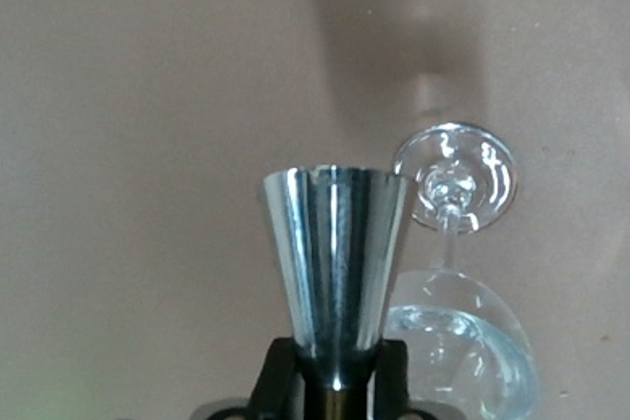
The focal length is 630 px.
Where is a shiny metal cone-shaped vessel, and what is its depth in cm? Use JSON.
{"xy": [336, 215], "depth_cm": 13.6}
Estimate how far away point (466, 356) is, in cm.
21.7
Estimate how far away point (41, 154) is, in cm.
38.7
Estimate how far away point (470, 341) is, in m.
0.22
